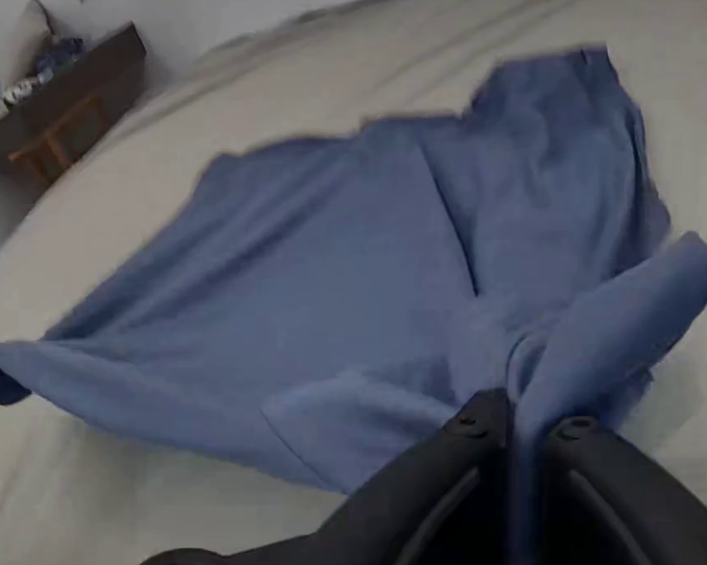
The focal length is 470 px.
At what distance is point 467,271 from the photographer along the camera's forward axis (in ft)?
1.106

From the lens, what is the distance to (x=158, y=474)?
14.31 inches

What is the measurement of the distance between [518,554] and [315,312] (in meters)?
0.308

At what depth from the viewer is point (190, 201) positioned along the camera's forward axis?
673 millimetres

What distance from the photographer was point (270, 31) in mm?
1401

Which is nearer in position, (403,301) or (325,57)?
(403,301)

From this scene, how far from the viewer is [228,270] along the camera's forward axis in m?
0.492

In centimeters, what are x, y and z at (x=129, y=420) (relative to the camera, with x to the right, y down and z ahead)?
(-18.1, 10.9, 34.6)

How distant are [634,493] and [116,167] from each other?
116.0cm

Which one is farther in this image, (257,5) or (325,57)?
(257,5)

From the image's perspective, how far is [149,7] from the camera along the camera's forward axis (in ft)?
5.075

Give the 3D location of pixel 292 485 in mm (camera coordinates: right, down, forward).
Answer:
(-47, 133, 303)

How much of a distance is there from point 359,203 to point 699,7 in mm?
663

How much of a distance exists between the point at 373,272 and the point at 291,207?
163mm

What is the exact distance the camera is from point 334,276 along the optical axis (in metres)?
0.413

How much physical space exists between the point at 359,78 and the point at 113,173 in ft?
1.978

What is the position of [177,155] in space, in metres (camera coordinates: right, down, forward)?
(-0.353, -0.224, 0.872)

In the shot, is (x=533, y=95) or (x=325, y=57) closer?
(x=533, y=95)

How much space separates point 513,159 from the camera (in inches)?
15.93

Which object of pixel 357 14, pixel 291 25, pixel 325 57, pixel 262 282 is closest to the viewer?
pixel 262 282

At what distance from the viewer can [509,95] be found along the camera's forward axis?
49.3 cm

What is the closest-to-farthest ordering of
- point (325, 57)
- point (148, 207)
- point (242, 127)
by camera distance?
point (148, 207)
point (242, 127)
point (325, 57)

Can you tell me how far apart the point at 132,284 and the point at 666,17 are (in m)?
0.863
